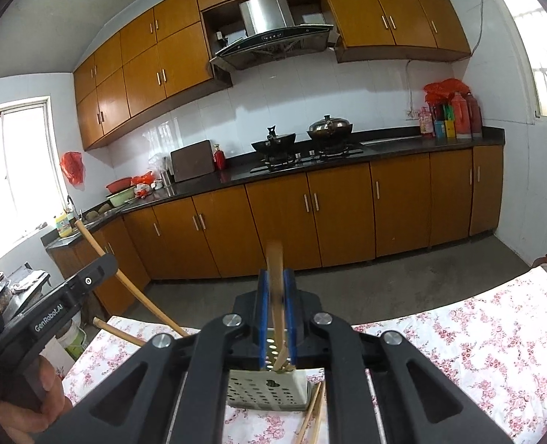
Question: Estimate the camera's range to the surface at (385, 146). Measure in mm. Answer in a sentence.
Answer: Looking through the camera, the surface at (385, 146) is about 1291 mm away.

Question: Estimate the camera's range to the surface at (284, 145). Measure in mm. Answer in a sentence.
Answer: Looking through the camera, the surface at (284, 145) is about 1384 mm away.

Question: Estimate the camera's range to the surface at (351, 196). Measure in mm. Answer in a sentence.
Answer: Looking through the camera, the surface at (351, 196) is about 1246 mm away.

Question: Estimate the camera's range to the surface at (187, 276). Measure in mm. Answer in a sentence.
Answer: Looking through the camera, the surface at (187, 276) is about 1681 mm away.

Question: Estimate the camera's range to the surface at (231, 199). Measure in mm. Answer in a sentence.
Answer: Looking through the camera, the surface at (231, 199) is about 1359 mm away.

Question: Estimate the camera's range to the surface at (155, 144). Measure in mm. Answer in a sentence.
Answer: Looking through the camera, the surface at (155, 144) is about 1859 mm away.

